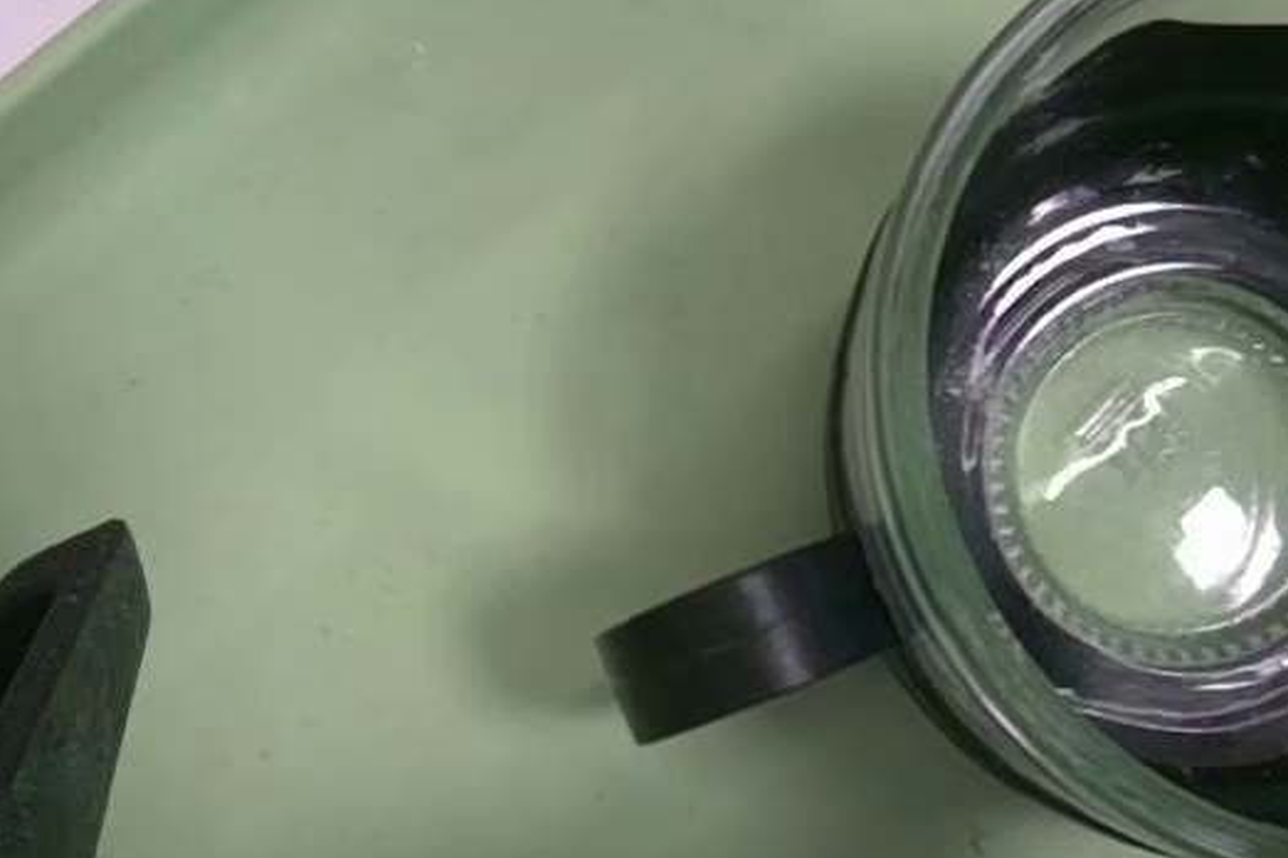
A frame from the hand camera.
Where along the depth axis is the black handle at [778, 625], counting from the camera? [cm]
13.0 cm
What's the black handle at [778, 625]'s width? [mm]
11 mm
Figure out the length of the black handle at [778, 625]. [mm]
24 mm
